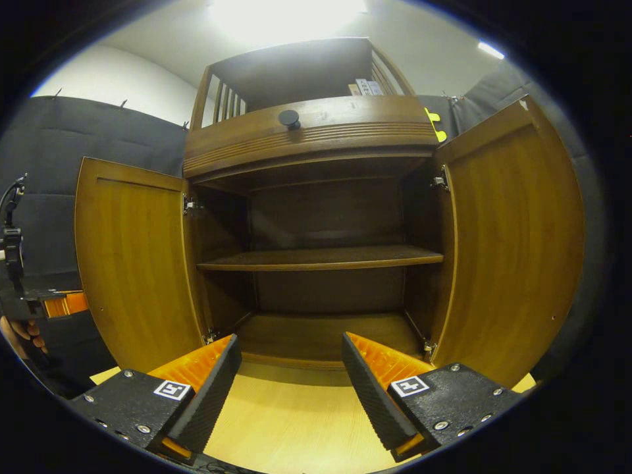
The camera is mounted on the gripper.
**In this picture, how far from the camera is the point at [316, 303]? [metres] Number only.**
0.76

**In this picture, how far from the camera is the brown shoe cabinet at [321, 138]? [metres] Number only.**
0.35

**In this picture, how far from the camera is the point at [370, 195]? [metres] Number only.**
0.67

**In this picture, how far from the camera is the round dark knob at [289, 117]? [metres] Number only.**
0.32

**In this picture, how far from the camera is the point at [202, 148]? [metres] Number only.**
0.39

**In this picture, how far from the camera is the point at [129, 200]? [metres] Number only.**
0.27

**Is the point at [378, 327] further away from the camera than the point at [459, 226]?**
Yes.

